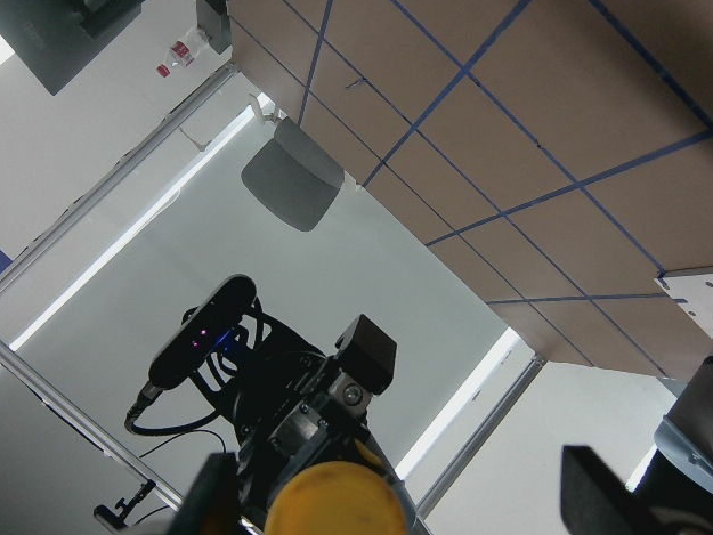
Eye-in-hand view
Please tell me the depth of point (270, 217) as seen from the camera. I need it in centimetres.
246.5

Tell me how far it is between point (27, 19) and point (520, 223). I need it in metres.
1.048

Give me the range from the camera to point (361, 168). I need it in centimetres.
138.7

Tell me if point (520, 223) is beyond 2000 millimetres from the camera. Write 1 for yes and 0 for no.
0

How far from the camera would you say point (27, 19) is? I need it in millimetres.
1041

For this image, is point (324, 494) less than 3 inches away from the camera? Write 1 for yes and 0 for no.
0

